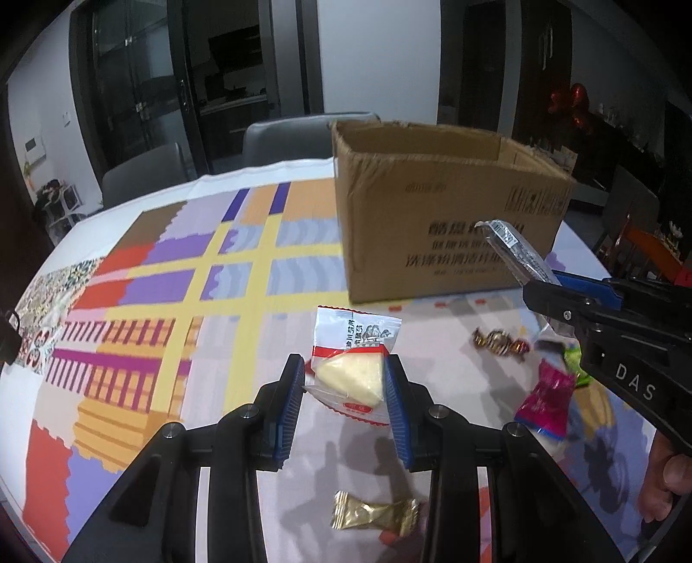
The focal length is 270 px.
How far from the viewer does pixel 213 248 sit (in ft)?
1.172

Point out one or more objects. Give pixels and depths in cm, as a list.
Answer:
- cheese wedge packet (352, 368): 11.5 cm

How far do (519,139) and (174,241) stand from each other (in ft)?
8.903

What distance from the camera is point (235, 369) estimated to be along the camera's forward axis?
0.741ft

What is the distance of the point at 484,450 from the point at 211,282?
0.330 meters

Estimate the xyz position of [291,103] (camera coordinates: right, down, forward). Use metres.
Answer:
(-0.284, -1.047, 1.169)

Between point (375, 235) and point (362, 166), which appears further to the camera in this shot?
point (375, 235)

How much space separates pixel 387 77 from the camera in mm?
966

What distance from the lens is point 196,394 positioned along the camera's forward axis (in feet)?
0.680

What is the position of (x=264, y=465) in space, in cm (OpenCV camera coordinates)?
(-2.2, 4.8, 6.2)

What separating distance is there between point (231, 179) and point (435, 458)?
2.158ft

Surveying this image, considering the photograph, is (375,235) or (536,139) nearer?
(375,235)

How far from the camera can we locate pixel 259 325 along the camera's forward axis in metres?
0.260

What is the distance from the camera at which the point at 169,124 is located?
2.077 m

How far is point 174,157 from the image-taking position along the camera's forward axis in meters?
0.626

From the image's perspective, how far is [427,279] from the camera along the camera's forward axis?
0.250 meters

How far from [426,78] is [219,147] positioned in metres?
2.812
